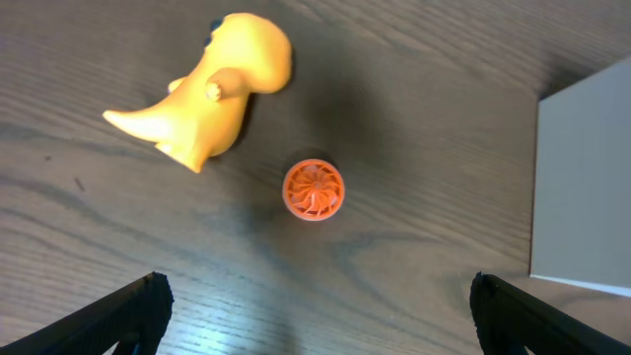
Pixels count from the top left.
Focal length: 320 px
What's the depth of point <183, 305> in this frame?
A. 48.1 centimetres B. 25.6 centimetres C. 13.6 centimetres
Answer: B.
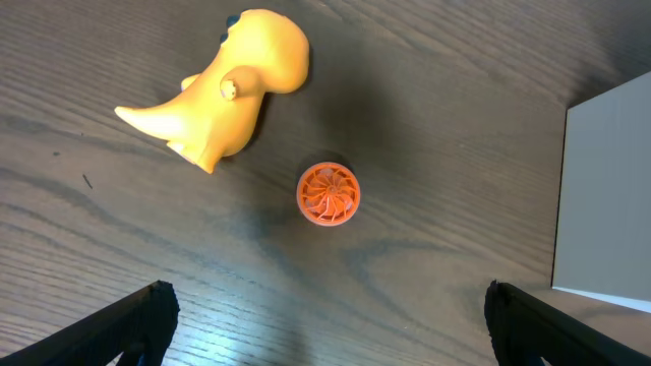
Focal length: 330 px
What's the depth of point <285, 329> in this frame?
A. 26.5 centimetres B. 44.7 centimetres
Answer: A.
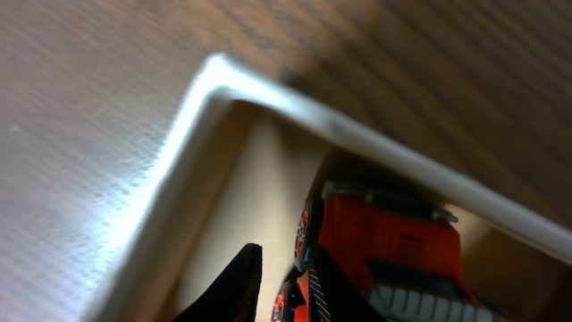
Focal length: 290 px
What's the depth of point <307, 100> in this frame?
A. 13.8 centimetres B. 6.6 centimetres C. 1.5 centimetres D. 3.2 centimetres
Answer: A.
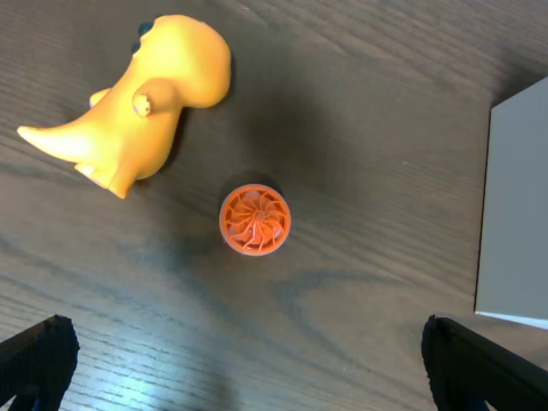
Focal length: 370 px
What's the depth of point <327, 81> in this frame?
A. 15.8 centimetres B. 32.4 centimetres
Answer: B.
